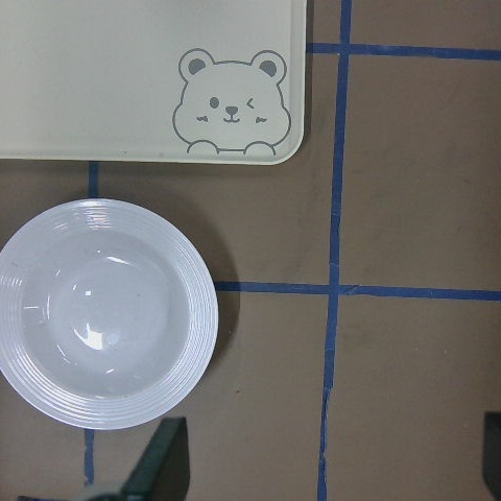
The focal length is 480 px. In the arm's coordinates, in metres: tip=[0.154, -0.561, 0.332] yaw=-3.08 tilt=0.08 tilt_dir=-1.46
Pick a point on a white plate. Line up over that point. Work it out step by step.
White plate: at (102, 305)
Spot straight below the gripper: (311, 303)
Offset right in the image ≈ -0.211 m
Offset up in the image ≈ 0.004 m
Image right, in the arm's axes = (cos(yaw), sin(yaw)) = (cos(-3.08), sin(-3.08)) = (-0.998, -0.062)
Image up, in the arm's axes = (-sin(yaw), cos(yaw)) = (0.062, -0.998)
Move = offset right × image right + offset up × image up = -0.211 × (-0.998, -0.062) + 0.004 × (0.062, -0.998) = (0.211, 0.009) m
Goal = tip + move = (0.154, -0.561) + (0.211, 0.009) = (0.365, -0.552) m
Distance to move = √(0.211² + 0.009²) = 0.211 m
Lined up to begin with (within 0.02 m)? 0.211 ≥ 0.02, so no
